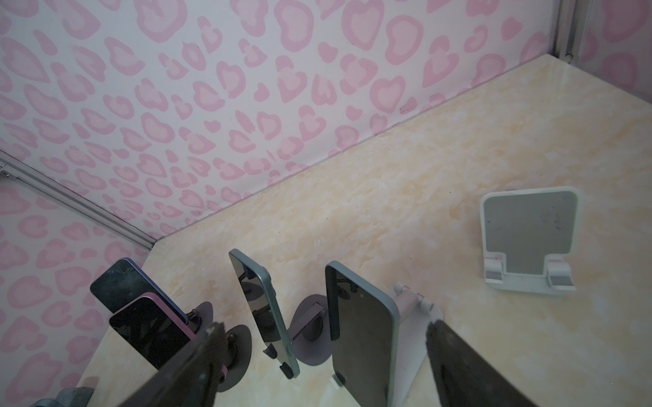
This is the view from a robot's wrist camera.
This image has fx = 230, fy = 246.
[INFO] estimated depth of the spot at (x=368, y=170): 45 centimeters
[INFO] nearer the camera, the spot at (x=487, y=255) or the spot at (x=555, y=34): the spot at (x=487, y=255)
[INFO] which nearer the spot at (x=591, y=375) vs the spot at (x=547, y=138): the spot at (x=591, y=375)
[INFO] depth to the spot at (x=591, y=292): 21 centimeters
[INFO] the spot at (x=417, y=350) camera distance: 24 centimeters
